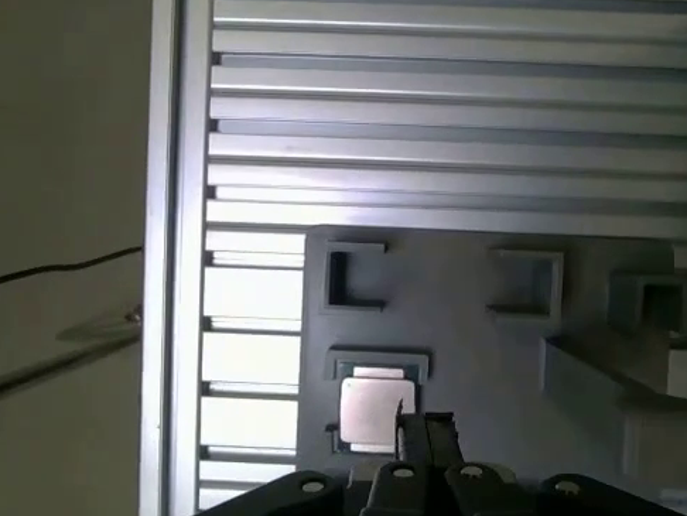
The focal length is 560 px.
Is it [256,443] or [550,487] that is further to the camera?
[256,443]

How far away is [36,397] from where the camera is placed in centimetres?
122.1

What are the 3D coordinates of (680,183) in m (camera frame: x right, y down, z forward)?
(0.200, -0.045, 0.317)

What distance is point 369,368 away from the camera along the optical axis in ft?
1.04

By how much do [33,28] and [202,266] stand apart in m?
1.12

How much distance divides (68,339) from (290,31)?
3.518 feet

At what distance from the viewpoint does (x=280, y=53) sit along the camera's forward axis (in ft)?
1.11

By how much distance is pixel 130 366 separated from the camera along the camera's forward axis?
1.20m

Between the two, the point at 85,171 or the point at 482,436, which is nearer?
the point at 482,436

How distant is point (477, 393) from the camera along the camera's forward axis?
32.4 centimetres

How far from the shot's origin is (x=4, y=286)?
1.21 meters

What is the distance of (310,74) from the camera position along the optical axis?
336mm

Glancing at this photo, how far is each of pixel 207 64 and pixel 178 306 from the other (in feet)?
0.48

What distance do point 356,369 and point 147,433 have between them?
13.8 cm

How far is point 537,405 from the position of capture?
0.32m

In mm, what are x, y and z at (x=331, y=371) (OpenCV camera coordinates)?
(-7, 65, 320)

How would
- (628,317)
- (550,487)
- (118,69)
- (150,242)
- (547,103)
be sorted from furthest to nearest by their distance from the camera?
(118,69)
(150,242)
(547,103)
(628,317)
(550,487)
